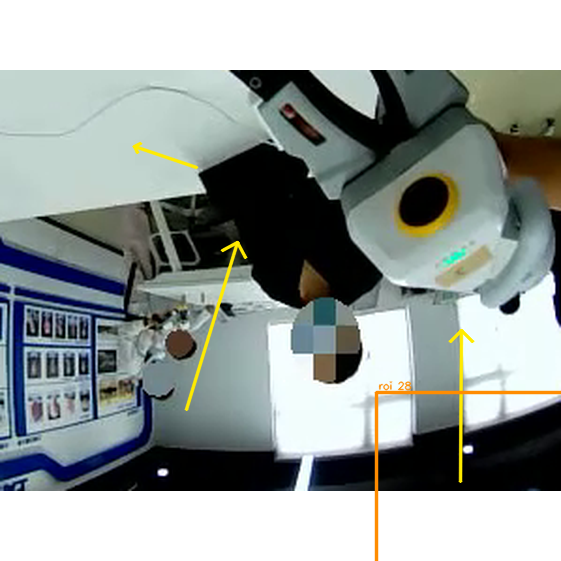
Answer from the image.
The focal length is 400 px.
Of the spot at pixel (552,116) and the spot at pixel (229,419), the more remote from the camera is the spot at pixel (229,419).
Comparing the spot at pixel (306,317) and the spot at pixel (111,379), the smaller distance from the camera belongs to the spot at pixel (306,317).
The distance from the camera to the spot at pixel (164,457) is 4.67 meters.
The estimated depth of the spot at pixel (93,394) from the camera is 3.47 meters.
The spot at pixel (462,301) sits 4.47 meters from the camera.
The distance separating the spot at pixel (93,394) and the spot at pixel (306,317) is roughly 3.39 meters.
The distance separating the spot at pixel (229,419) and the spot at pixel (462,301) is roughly 3.10 meters.
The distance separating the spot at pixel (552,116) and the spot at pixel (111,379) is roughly 4.58 meters.
